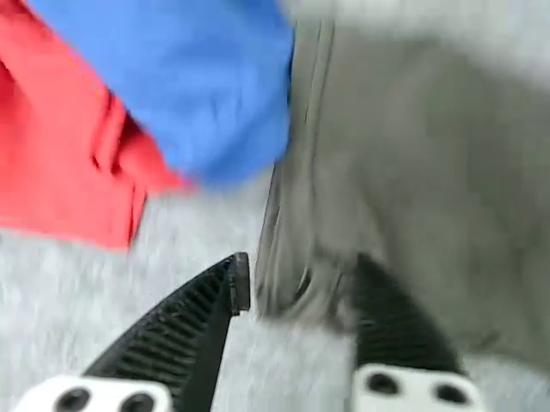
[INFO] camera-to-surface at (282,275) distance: 22.0 centimetres
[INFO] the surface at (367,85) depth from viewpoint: 21.5 centimetres
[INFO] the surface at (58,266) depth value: 22.3 centimetres
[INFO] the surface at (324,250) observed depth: 22.0 centimetres
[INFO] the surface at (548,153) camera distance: 22.2 centimetres
